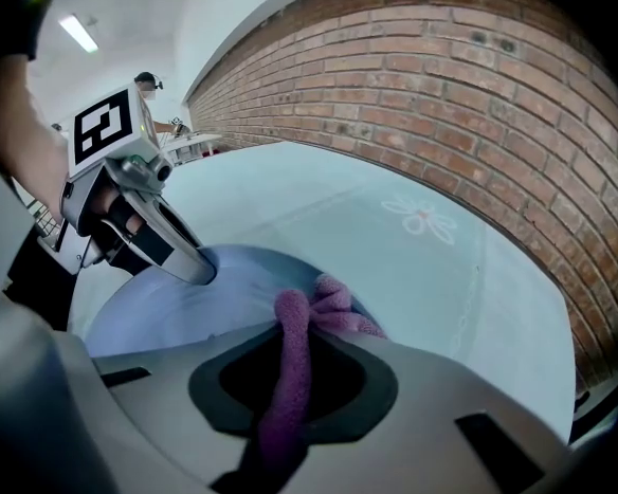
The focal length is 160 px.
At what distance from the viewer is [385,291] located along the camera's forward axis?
158mm

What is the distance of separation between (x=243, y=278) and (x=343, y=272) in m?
0.10

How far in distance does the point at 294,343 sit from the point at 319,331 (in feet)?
0.06

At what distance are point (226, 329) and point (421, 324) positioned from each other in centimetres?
18.0

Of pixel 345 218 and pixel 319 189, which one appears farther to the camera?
pixel 319 189

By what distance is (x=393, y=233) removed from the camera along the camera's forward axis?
0.740ft

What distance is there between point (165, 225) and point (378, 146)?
58.9 centimetres

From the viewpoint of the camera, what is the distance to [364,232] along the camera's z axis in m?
0.22

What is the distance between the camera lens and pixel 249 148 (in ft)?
1.98

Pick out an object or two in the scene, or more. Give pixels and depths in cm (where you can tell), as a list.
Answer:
- cloth (292, 347): 8.9 cm
- plate (175, 308): 11.7 cm
- brick wall (471, 93)

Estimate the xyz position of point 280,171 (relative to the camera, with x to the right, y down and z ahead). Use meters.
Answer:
(-0.070, -0.193, 0.382)

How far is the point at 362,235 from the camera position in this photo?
219 mm

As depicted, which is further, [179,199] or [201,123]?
[201,123]

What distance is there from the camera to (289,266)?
0.448 ft

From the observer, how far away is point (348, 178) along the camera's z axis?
367 millimetres

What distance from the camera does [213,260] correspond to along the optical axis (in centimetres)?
13.7

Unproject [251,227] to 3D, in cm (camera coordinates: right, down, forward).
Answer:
(-8.3, -2.8, 22.1)

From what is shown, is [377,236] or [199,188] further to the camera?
[199,188]
